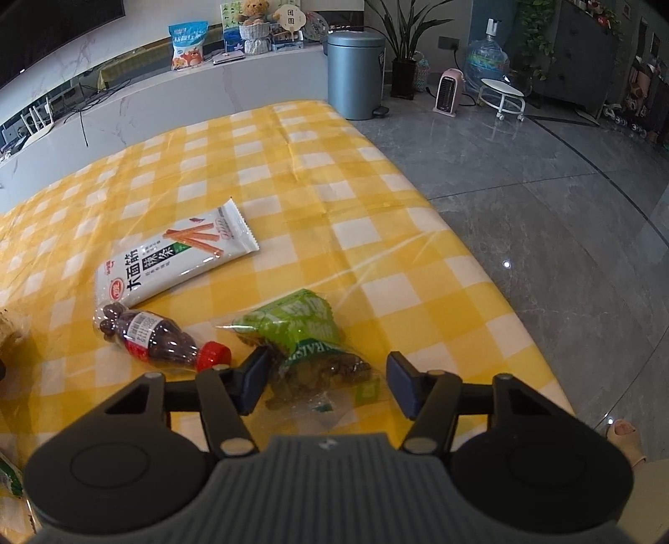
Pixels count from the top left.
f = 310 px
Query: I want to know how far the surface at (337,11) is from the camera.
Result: About 115.3 centimetres
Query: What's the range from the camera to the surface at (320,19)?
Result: About 114.4 centimetres
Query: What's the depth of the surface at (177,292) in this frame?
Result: About 18.5 centimetres
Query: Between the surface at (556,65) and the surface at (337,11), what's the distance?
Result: About 146.8 centimetres
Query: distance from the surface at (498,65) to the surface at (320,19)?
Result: About 103.2 centimetres
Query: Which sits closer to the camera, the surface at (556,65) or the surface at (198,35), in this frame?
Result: The surface at (198,35)
